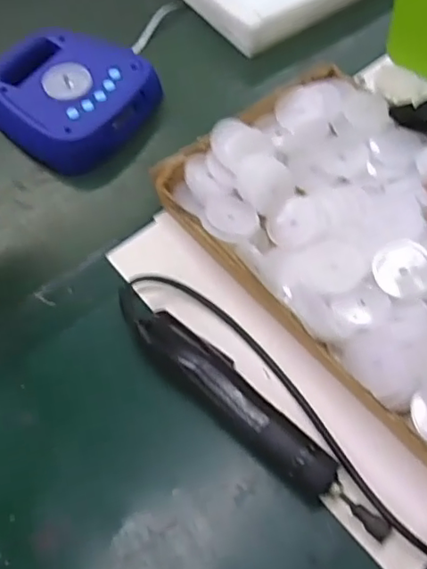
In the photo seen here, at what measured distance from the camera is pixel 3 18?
0.835 metres

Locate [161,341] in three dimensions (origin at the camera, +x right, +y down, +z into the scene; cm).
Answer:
(-4.2, 4.6, 48.6)

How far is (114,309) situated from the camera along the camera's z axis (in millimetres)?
531

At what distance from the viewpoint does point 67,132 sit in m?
0.603

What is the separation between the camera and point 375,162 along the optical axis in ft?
1.843

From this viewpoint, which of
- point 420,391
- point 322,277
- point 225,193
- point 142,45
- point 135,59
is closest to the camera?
point 420,391

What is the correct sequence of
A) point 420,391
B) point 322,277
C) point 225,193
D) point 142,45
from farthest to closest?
point 142,45
point 225,193
point 322,277
point 420,391

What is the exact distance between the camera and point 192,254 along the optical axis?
1.833 ft

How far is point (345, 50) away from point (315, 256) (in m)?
0.322

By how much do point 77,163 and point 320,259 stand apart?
0.283 meters

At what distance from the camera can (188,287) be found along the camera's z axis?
540 mm

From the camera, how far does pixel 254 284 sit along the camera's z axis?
0.505m

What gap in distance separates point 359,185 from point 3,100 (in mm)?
384

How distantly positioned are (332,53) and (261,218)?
28.0 centimetres

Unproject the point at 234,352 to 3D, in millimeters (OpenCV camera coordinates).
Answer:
(19, 59, 507)

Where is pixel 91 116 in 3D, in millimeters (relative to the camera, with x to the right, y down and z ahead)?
(-129, -178, 612)

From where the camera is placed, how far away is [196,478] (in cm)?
46.4

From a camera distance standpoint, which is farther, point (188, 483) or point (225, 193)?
point (225, 193)

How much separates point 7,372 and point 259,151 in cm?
31.1

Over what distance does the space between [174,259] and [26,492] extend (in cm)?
23.2

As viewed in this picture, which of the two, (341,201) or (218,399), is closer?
(218,399)

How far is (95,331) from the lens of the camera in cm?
52.2
